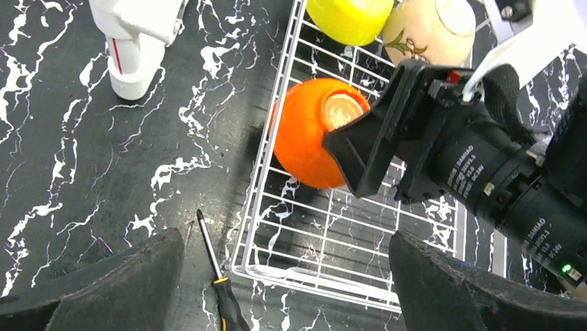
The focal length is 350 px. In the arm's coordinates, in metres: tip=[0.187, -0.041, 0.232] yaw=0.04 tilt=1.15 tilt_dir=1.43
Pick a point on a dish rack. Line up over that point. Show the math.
Dish rack: pixel (314, 233)
Spot straight below the gripper: (208, 261)
Error right in the picture ≈ 0.118 m
Error up in the picture ≈ 0.034 m
Picture right, in the arm's axes = (cos(yaw), sin(yaw)) = (cos(0.04), sin(0.04)) = (0.999, 0.040)
Picture up, in the arm's axes = (-sin(yaw), cos(yaw)) = (-0.040, 0.999)
Move = error right × picture right + error up × picture up = 0.118 × (0.999, 0.040) + 0.034 × (-0.040, 0.999) = (0.117, 0.039) m
Goal = tip + move = (0.187, -0.041) + (0.117, 0.039) = (0.304, -0.002) m
Distance to move = √(0.117² + 0.039²) = 0.123 m
Lined up before moving (within 0.02 m)? 0.123 ≥ 0.02, so no
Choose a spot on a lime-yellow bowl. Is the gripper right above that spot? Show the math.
Lime-yellow bowl: pixel (350, 19)
Spot straight below the gripper: (208, 261)
Error right in the picture ≈ 0.127 m
Error up in the picture ≈ 0.259 m
Picture right, in the arm's axes = (cos(yaw), sin(yaw)) = (cos(0.04), sin(0.04)) = (0.999, 0.040)
Picture up, in the arm's axes = (-sin(yaw), cos(yaw)) = (-0.040, 0.999)
Move = error right × picture right + error up × picture up = 0.127 × (0.999, 0.040) + 0.259 × (-0.040, 0.999) = (0.117, 0.264) m
Goal = tip + move = (0.187, -0.041) + (0.117, 0.264) = (0.304, 0.223) m
Distance to move = √(0.117² + 0.264²) = 0.289 m
Lined up (within 0.02 m)? 0.289 ≥ 0.02, so no
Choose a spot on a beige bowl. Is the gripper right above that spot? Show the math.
Beige bowl: pixel (430, 27)
Spot straight below the gripper: (208, 261)
Error right in the picture ≈ 0.219 m
Error up in the picture ≈ 0.258 m
Picture right, in the arm's axes = (cos(yaw), sin(yaw)) = (cos(0.04), sin(0.04)) = (0.999, 0.040)
Picture up, in the arm's axes = (-sin(yaw), cos(yaw)) = (-0.040, 0.999)
Move = error right × picture right + error up × picture up = 0.219 × (0.999, 0.040) + 0.258 × (-0.040, 0.999) = (0.208, 0.267) m
Goal = tip + move = (0.187, -0.041) + (0.208, 0.267) = (0.395, 0.226) m
Distance to move = √(0.208² + 0.267²) = 0.338 m
Lined up (within 0.02 m)? 0.338 ≥ 0.02, so no
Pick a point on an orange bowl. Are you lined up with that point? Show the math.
Orange bowl: pixel (325, 104)
Spot straight below the gripper: (208, 261)
Error right in the picture ≈ 0.084 m
Error up in the picture ≈ 0.138 m
Picture right, in the arm's axes = (cos(yaw), sin(yaw)) = (cos(0.04), sin(0.04)) = (0.999, 0.040)
Picture up, in the arm's axes = (-sin(yaw), cos(yaw)) = (-0.040, 0.999)
Move = error right × picture right + error up × picture up = 0.084 × (0.999, 0.040) + 0.138 × (-0.040, 0.999) = (0.078, 0.141) m
Goal = tip + move = (0.187, -0.041) + (0.078, 0.141) = (0.265, 0.100) m
Distance to move = √(0.078² + 0.141²) = 0.161 m
Lined up (within 0.02 m)? 0.161 ≥ 0.02, so no
